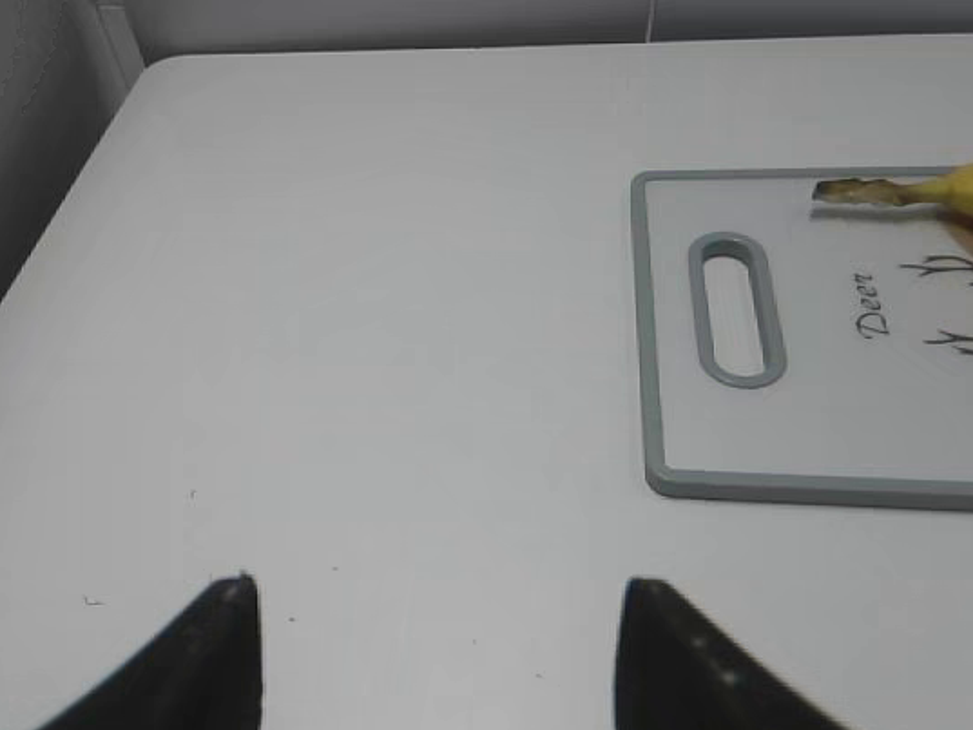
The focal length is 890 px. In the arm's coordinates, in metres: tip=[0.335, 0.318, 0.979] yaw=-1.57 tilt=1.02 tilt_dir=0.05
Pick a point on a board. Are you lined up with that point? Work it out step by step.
Board: at (658, 328)
Where the gripper would land if lowered vertically: below the image
Offset right in the image: about 0.101 m
Offset up in the image: about 0.265 m
Image right, in the arm's axes = (cos(yaw), sin(yaw)) = (cos(-1.57), sin(-1.57)) = (0.001, -1.000)
Image up, in the arm's axes = (-sin(yaw), cos(yaw)) = (1.000, 0.001)
Move = offset right * image right + offset up * image up = 0.101 * (0.001, -1.000) + 0.265 * (1.000, 0.001) = (0.265, -0.101) m
New position = tip + move = (0.335, 0.318) + (0.265, -0.101) = (0.600, 0.217) m
Distance to move = sqrt(0.265^2 + (-0.101)^2) = 0.284 m
Lined up (within 0.02 m)? 0.284 >= 0.02, so no
